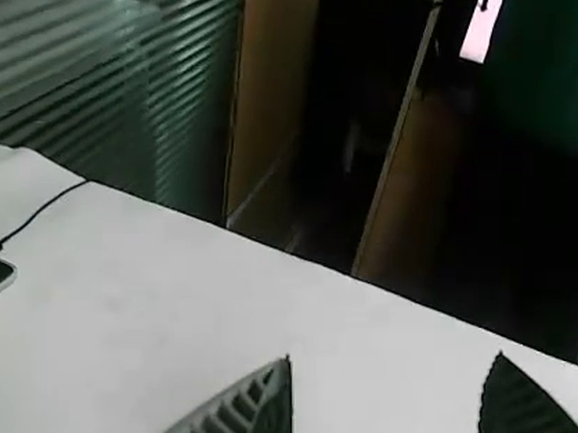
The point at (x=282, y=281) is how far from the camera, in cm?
~52.5 cm
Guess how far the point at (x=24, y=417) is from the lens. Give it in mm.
~405 mm
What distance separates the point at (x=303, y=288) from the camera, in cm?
~52.5 cm
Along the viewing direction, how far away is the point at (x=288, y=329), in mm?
~494 mm
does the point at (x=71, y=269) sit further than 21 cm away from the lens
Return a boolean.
true
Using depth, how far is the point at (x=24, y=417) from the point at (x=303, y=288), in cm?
~22.7 cm
